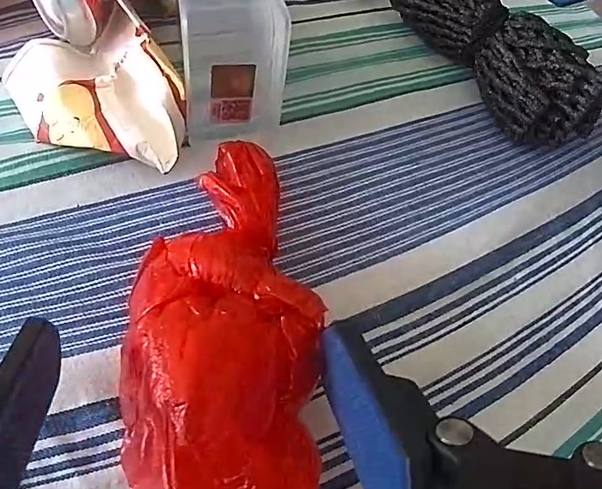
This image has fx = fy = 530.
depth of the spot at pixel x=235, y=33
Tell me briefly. Roughly 0.144 metres.
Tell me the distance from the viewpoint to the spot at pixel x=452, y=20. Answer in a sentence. It's about 0.226 metres away.
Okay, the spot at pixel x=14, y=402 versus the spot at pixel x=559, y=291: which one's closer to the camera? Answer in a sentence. I'd say the spot at pixel x=14, y=402.
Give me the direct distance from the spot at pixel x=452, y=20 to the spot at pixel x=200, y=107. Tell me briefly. Estimated: 0.137 metres.
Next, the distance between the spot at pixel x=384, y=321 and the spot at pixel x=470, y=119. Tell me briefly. roughly 0.114 metres
